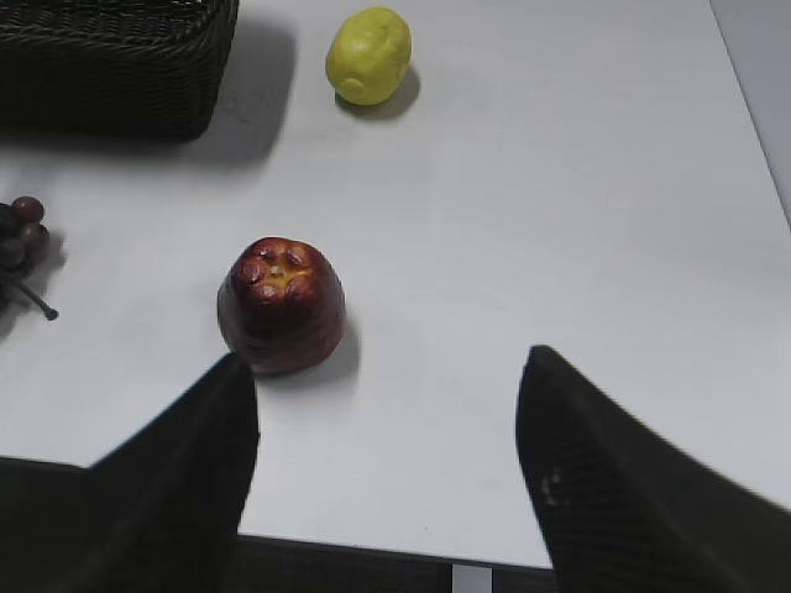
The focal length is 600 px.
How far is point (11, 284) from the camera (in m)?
0.398
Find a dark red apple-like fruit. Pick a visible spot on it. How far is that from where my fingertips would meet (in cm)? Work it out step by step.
Where the fingertips would meet: pixel (392, 401), depth ≈ 12.1 cm
Dark red apple-like fruit: pixel (283, 307), depth ≈ 32.2 cm
Ahead = object depth - fingertip depth = 32.2 - 12.1 = 20.1 cm
Right of the fingertips ≈ -6.0 cm
Down from the fingertips ≈ -0.8 cm
Straight-line distance = √(ahead² + right² + down²) = √(20.1² + (-6.0)² + (-0.8)²) = 21.0 cm
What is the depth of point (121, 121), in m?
0.468
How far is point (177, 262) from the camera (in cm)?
42.4
